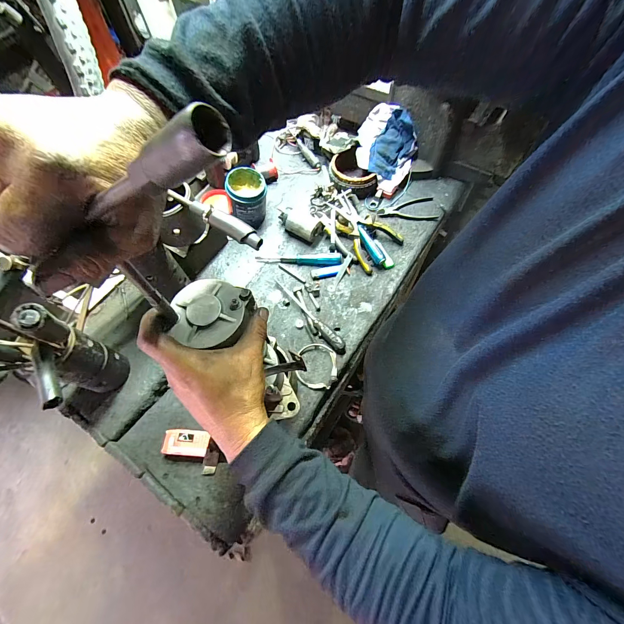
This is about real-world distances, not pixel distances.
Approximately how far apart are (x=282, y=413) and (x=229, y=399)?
18.4cm

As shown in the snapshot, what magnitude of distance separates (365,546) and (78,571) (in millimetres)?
1388

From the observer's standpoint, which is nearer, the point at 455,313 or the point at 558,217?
the point at 558,217

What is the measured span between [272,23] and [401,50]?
4.37 inches

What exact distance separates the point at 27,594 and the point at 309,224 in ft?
5.084

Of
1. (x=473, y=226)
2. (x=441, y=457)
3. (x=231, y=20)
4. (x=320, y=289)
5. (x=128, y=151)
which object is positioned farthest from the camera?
(x=320, y=289)

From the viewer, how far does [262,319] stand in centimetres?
31.5

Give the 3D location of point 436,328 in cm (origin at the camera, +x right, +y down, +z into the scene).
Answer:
(13.0, 1.7, 30.5)

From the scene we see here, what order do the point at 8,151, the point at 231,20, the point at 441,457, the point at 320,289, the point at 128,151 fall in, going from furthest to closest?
the point at 320,289
the point at 441,457
the point at 231,20
the point at 128,151
the point at 8,151

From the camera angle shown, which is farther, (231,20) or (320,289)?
(320,289)

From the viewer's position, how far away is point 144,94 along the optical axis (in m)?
0.189

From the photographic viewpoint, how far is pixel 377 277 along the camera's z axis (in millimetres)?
675

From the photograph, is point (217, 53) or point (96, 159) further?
point (217, 53)

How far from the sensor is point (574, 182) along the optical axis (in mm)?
183

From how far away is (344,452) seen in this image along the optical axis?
1192 mm

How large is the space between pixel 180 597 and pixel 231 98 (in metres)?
1.452

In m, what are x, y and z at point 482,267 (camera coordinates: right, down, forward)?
(0.144, -0.038, 0.247)

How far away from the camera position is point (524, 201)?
21.5 centimetres

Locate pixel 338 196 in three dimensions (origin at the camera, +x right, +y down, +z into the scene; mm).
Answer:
(66, -291, 735)

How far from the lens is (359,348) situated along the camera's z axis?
0.627 m

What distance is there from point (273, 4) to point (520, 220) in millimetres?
232

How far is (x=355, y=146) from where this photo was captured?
0.745 metres

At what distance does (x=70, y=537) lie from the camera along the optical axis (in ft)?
3.524
